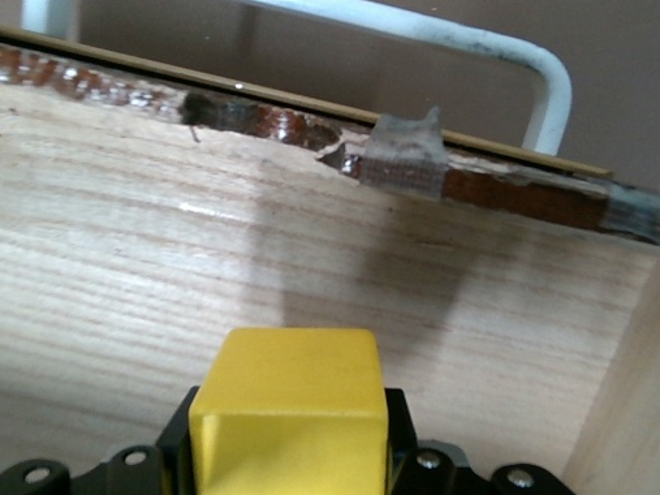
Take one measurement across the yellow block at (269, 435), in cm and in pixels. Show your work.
Actual size ≈ 4.8 cm
Edge pixels: (192, 435), (387, 435)
Apparent size = 387 - 192 = 195 px
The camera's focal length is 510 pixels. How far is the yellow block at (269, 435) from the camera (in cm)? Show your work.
Distance from the camera = focal length × actual size / apparent size = 510 × 4.8 / 195 = 12.6 cm
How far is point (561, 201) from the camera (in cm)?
12.3
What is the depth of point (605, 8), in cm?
27.7
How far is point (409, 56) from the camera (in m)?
0.290
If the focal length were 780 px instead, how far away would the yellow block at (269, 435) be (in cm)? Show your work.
Distance from the camera = focal length × actual size / apparent size = 780 × 4.8 / 195 = 19.2 cm
